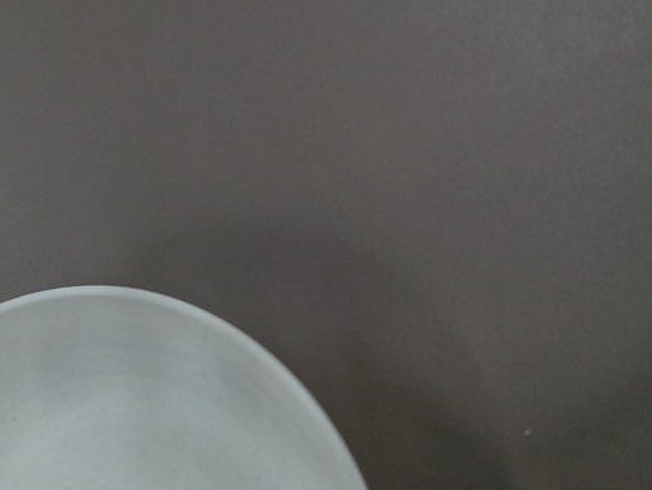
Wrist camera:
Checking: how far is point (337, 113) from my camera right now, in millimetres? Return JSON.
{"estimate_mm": 236}
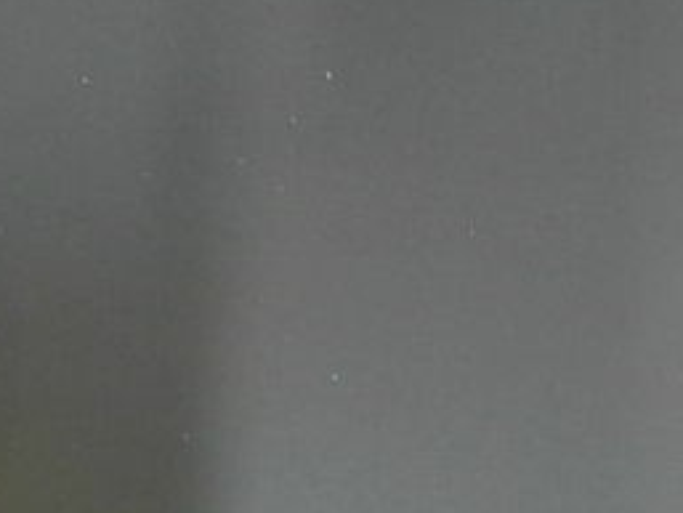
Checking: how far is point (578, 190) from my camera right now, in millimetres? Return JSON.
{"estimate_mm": 352}
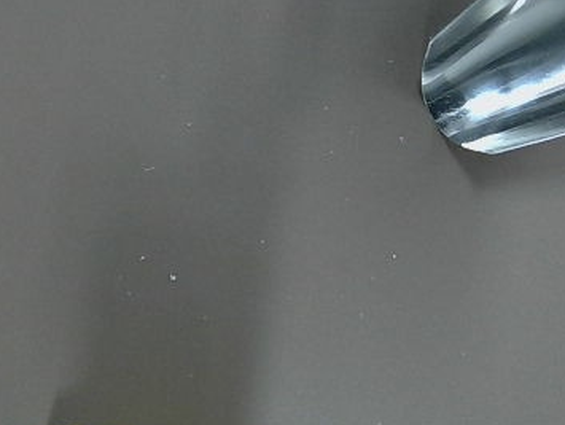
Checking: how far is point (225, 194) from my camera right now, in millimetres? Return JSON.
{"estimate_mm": 399}
